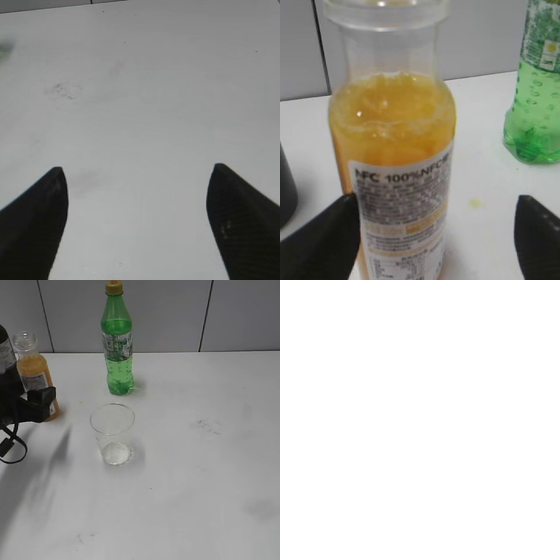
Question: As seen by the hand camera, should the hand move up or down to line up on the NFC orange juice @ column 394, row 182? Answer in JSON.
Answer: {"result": "up"}

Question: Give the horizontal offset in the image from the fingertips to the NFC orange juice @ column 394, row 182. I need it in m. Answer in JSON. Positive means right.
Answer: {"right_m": -0.015}

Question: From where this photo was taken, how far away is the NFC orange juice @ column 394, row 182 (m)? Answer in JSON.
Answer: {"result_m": 0.110}

